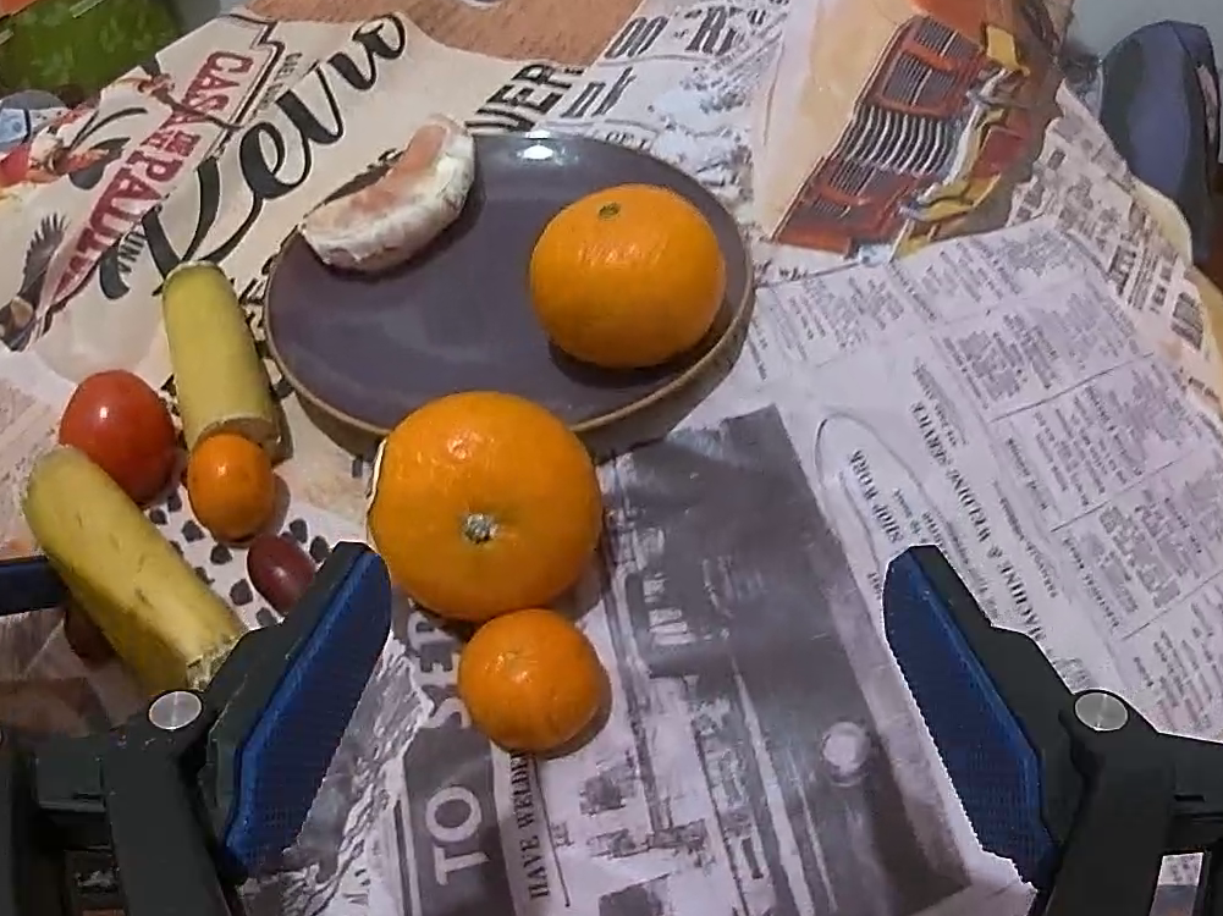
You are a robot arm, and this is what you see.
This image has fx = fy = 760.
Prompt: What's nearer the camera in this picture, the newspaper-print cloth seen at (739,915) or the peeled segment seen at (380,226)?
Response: newspaper-print cloth

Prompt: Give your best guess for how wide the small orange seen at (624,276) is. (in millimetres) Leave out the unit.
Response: 64

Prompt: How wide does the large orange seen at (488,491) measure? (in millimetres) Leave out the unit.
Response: 61

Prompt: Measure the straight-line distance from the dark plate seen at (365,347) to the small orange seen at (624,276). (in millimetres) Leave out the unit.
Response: 110

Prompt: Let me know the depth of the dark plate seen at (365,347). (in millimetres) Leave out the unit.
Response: 278

